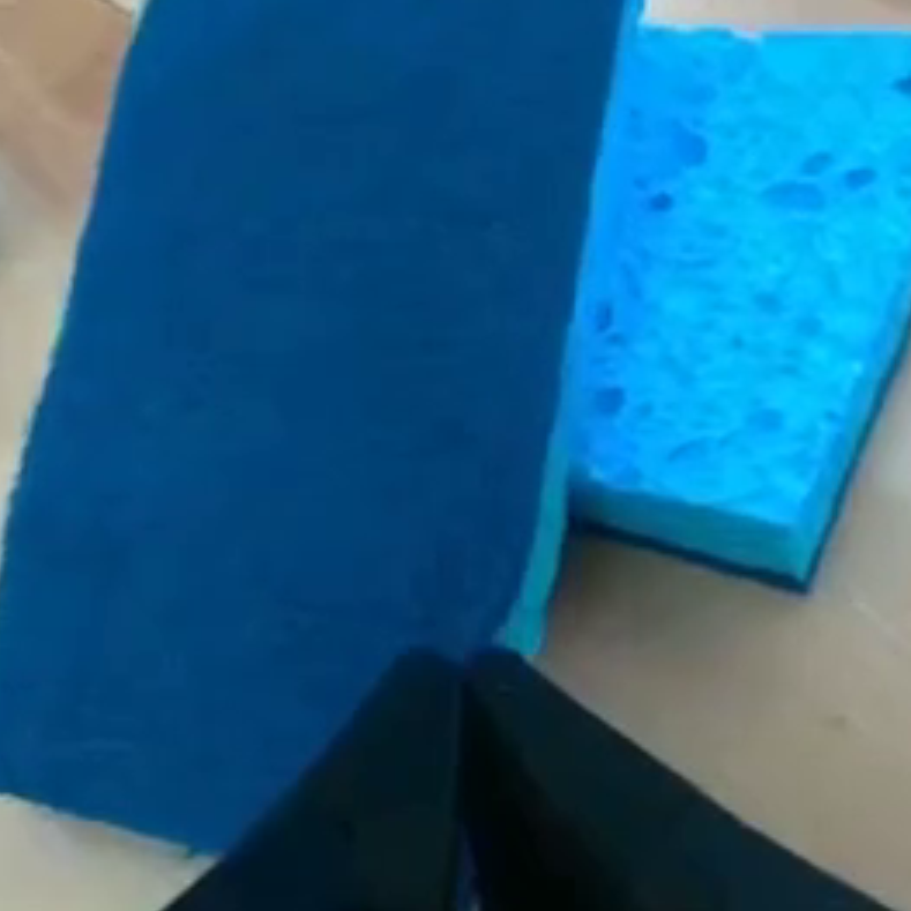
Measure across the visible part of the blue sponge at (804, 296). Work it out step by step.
Physical size ≈ 2.9 cm
Edges: (617, 262), (909, 316)
Size in pixels = √((909 - 617)² + (316 - 262)²) = 297 px
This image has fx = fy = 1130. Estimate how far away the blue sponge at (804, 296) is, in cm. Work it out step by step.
Depth = focal length · physical size / size in pixels = 1130 · 2.9 / 297 = 11.0 cm
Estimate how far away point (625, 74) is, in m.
0.121
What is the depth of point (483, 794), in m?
0.089
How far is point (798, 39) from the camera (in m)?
0.125
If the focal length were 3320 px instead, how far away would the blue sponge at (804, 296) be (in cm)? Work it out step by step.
Depth = focal length · physical size / size in pixels = 3320 · 2.9 / 297 = 32.4 cm
